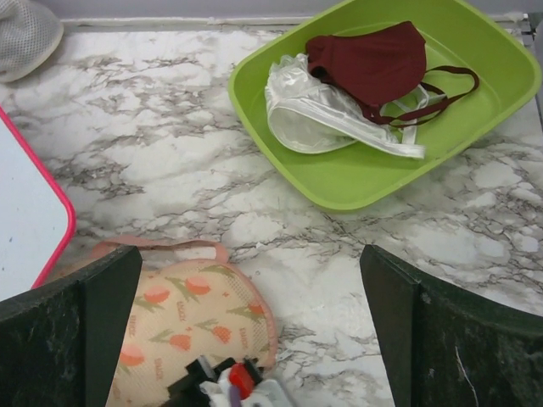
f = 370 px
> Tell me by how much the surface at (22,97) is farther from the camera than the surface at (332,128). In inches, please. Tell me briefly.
In this image, the surface at (22,97) is behind the surface at (332,128) by roughly 5.8 inches.
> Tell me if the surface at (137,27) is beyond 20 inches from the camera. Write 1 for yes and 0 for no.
1
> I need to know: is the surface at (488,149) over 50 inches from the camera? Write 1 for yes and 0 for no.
0
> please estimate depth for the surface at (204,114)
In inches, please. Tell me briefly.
The range from the camera to the surface at (204,114) is 22.8 inches.
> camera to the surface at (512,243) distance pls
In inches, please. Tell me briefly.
In camera coordinates, the surface at (512,243) has a depth of 17.8 inches.
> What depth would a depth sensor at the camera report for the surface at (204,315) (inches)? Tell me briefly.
In camera coordinates, the surface at (204,315) has a depth of 16.0 inches.
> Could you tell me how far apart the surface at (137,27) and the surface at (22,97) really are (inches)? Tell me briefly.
The distance of the surface at (137,27) from the surface at (22,97) is about 9.5 inches.
